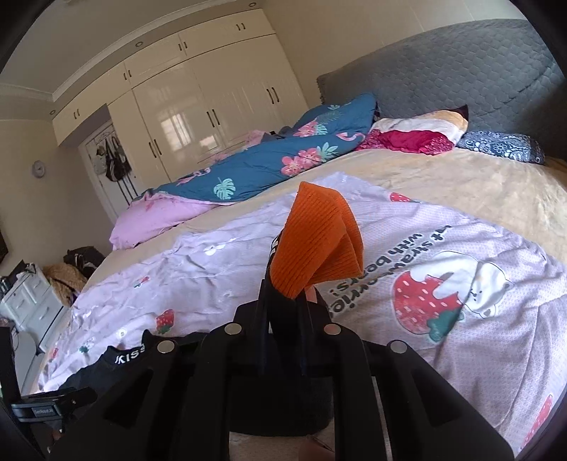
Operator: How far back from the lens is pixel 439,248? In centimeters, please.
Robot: about 26.5 centimeters
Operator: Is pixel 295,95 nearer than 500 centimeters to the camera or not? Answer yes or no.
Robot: yes
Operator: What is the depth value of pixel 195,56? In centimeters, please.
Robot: about 186.3 centimeters
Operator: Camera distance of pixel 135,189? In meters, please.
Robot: about 2.754 meters
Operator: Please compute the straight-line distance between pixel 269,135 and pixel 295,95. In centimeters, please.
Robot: about 180.9 centimeters
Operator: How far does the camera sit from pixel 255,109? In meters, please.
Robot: about 2.372 meters
